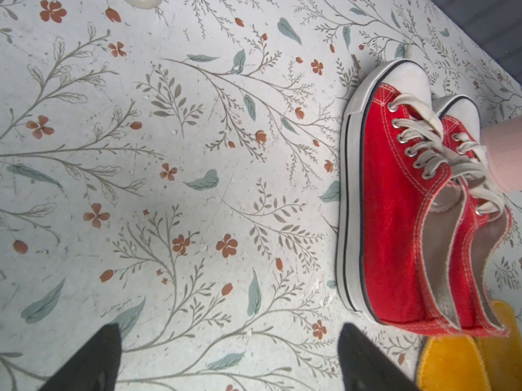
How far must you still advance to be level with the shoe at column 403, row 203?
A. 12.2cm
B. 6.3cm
A.
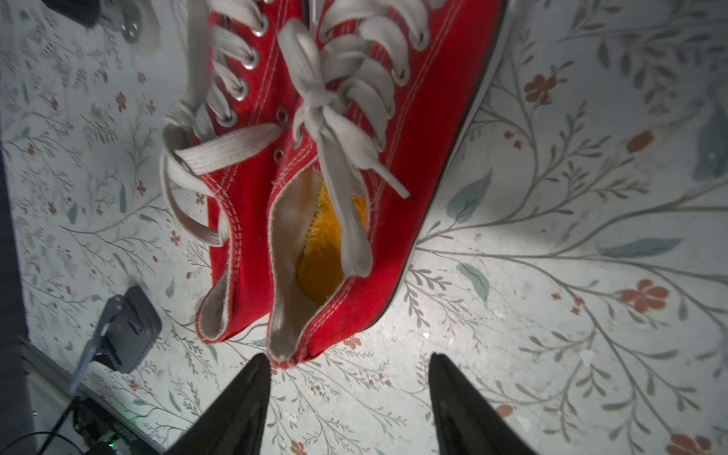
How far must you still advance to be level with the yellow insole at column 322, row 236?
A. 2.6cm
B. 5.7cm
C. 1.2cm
B.
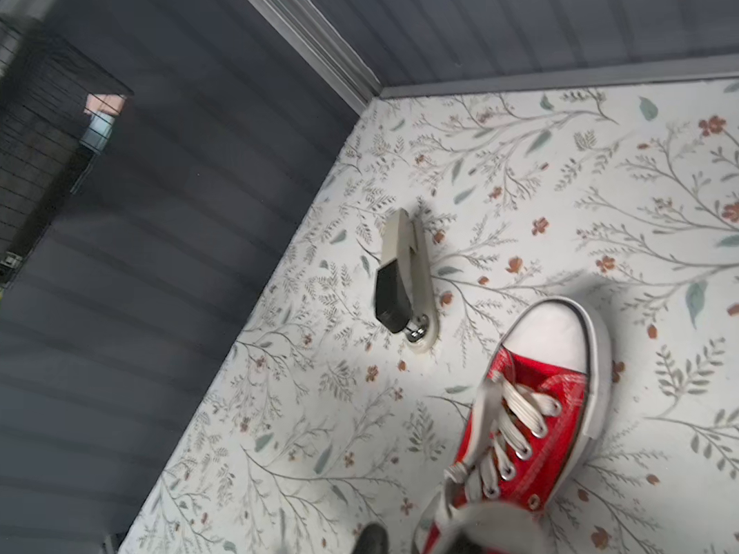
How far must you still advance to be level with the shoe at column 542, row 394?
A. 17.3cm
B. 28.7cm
A.
